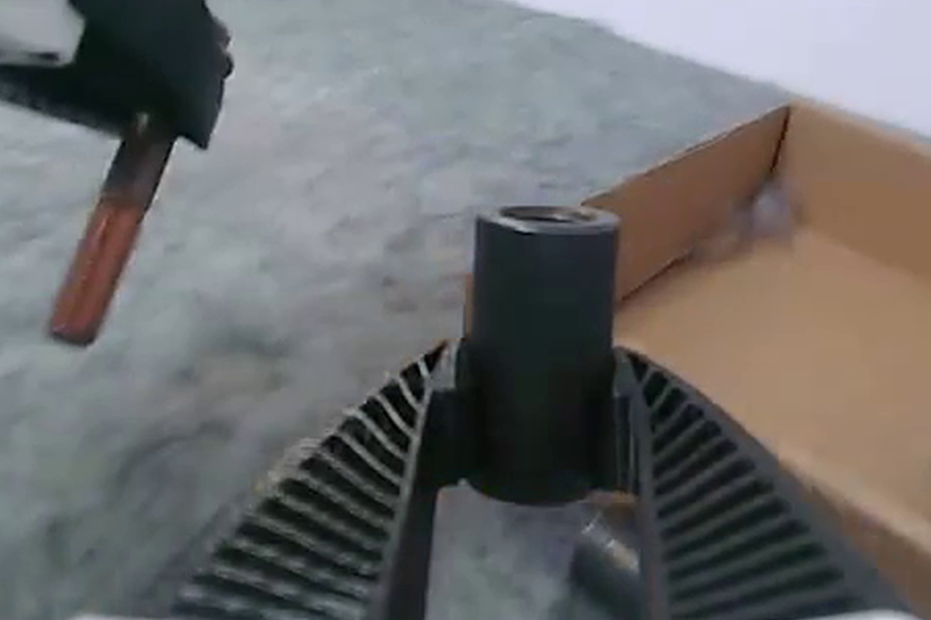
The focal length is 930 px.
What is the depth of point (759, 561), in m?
0.084
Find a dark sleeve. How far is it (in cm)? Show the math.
Location: (542, 299)
Endpoints: (466, 353), (612, 356)
Size in pixels = sqrt((612 - 466)^2 + (356 - 353)^2) = 146 px
Real size: about 1.9 cm
Depth = focal length * real size / size in pixels = 930 * 1.9 / 146 = 12.1 cm
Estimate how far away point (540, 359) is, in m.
0.115
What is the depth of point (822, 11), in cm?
43.5
